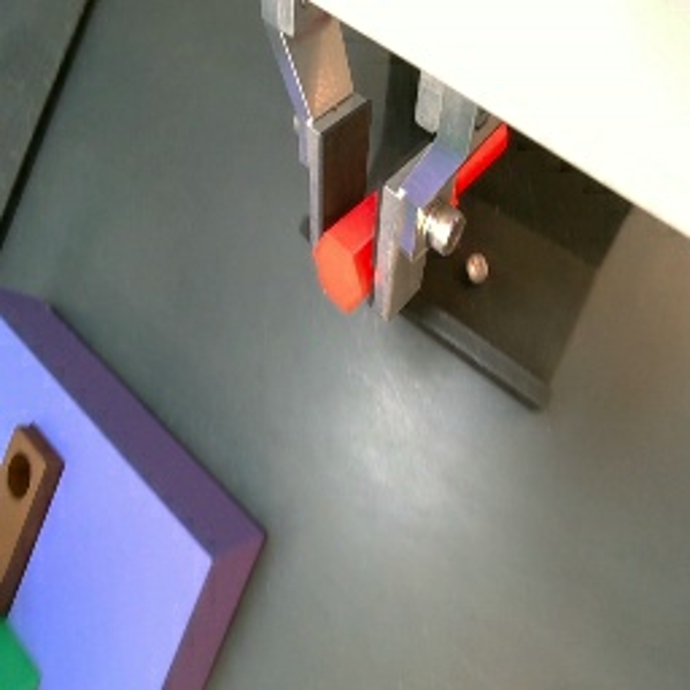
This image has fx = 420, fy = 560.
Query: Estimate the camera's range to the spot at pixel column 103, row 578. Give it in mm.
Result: 211 millimetres
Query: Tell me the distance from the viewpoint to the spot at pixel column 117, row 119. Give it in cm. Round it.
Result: 32 centimetres
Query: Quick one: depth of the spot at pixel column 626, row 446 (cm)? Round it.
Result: 19 centimetres
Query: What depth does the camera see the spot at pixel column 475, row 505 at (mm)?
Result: 206 millimetres
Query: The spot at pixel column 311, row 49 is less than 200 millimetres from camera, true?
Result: yes
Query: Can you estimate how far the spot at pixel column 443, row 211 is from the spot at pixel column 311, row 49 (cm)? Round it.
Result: 5 centimetres
